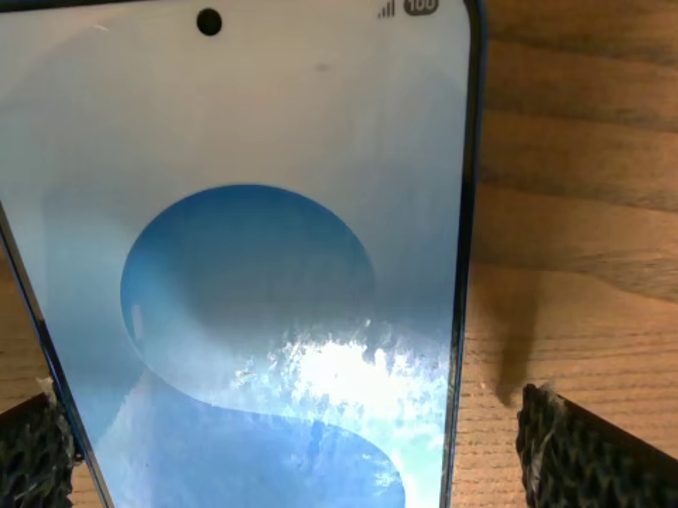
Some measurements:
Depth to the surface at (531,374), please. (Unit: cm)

That's 10.4 centimeters.

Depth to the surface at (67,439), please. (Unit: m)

The surface at (67,439) sits about 0.090 meters away.

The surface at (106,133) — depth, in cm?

7.0 centimeters from the camera.

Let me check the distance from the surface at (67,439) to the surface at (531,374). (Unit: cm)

Roughly 10.0 centimeters in a straight line.

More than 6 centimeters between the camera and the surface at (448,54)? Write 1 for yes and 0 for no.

1

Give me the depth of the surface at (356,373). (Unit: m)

Depth: 0.094 meters.

